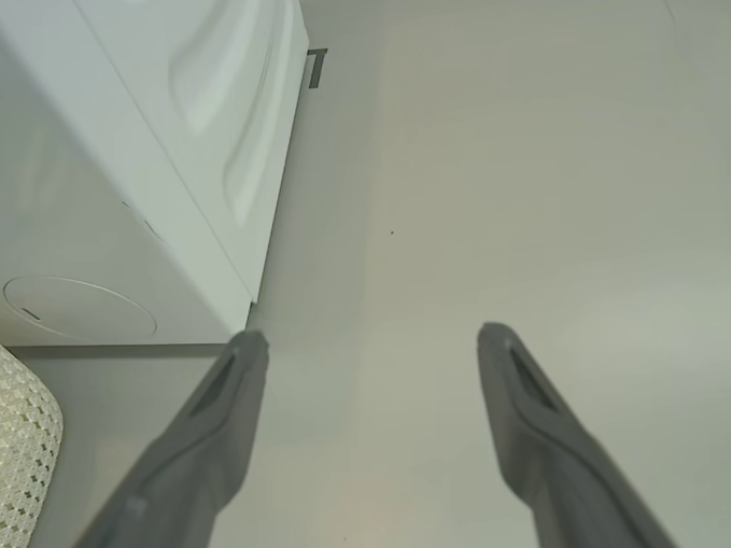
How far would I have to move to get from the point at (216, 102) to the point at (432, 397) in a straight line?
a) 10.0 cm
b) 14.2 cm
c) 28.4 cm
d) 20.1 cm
c) 28.4 cm
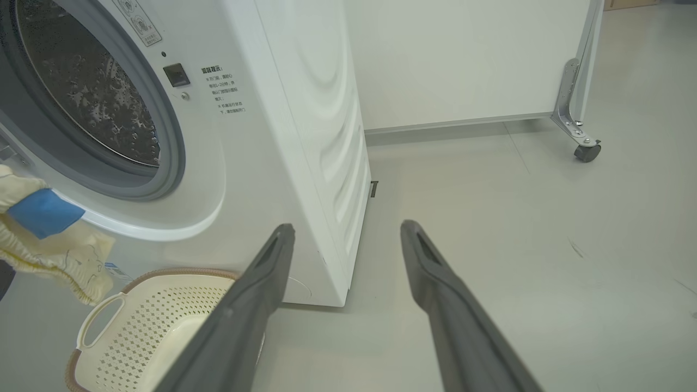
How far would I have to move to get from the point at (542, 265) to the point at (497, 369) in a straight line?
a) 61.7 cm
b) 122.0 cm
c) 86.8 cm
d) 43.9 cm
a) 61.7 cm
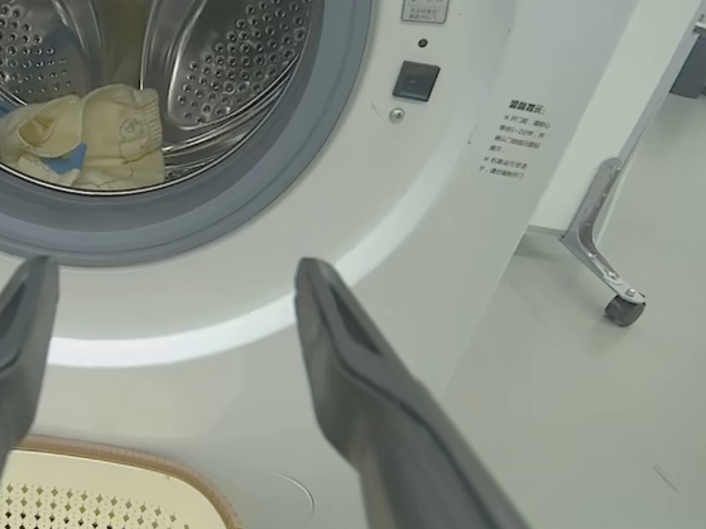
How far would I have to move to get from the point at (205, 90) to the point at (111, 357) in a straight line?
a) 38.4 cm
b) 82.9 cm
a) 38.4 cm
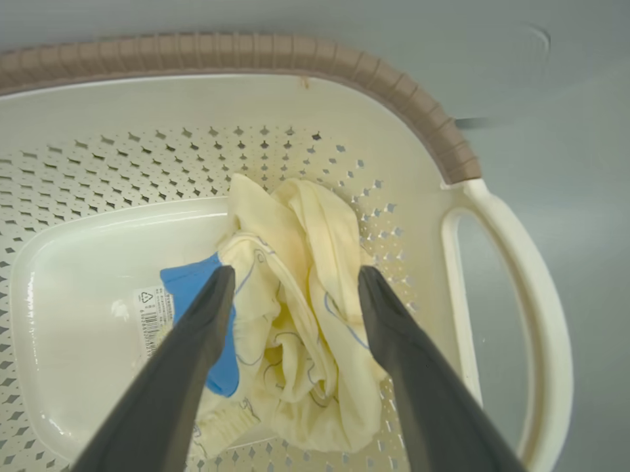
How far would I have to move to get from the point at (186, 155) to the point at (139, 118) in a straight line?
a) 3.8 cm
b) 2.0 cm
a) 3.8 cm
